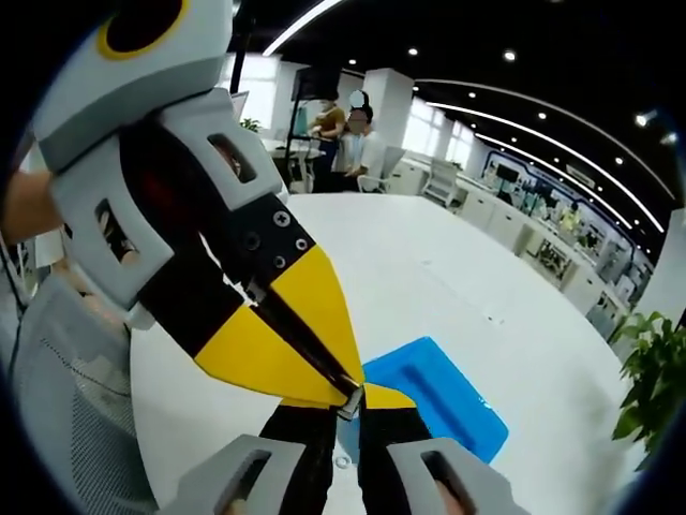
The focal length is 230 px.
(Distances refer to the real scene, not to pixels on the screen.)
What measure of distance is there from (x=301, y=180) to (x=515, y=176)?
3.93 m

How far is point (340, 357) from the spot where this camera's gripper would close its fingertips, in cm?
6.7

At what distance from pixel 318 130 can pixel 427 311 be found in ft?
7.40

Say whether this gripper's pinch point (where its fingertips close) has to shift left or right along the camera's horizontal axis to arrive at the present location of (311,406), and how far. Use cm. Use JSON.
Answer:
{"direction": "left", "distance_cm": 1.8}

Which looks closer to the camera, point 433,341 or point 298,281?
point 298,281

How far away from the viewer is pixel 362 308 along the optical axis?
35.9 cm

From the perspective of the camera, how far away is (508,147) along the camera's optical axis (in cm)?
402.6

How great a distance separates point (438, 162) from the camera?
240.0 centimetres

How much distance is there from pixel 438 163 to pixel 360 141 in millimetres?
1158

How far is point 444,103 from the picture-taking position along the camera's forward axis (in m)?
3.63

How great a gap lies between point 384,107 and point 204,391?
4.35 m

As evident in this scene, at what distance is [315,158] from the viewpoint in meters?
2.09

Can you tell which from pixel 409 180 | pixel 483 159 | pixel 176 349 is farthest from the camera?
pixel 483 159

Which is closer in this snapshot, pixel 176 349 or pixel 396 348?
pixel 176 349

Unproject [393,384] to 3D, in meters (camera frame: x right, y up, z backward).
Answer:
(0.059, -0.140, -0.252)

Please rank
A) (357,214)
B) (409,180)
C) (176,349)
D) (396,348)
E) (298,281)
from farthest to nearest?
(409,180), (357,214), (396,348), (176,349), (298,281)

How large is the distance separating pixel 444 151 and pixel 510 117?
2.12 meters

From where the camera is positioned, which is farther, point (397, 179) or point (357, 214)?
point (397, 179)

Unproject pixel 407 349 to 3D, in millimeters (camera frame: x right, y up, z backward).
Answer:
(73, -91, -250)

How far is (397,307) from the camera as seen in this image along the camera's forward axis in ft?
1.24

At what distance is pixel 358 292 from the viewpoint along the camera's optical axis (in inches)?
15.32

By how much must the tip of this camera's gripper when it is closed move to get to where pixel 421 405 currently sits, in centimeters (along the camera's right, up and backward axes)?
(8.8, -10.1, -10.5)

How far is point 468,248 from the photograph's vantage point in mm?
669

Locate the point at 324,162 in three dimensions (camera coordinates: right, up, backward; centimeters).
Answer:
(-22.9, 113.4, -215.5)

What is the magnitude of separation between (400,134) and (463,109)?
5.577 feet

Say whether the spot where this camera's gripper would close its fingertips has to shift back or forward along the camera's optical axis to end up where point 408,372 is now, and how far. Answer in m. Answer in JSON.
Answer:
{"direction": "forward", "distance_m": 0.143}

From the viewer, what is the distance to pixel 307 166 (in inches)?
85.44
